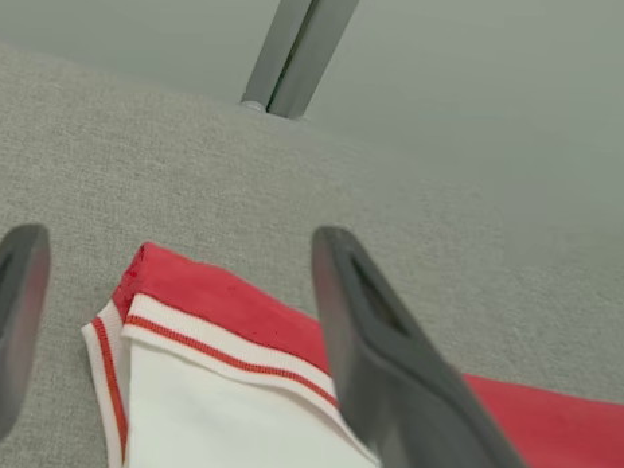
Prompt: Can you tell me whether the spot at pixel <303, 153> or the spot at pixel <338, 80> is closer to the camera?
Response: spot at pixel <303, 153>

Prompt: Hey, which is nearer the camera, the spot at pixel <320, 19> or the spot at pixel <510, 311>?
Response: spot at pixel <510, 311>

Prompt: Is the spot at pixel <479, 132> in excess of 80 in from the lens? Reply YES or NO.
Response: NO.

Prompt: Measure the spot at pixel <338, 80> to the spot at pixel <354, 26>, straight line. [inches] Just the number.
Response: 2.5

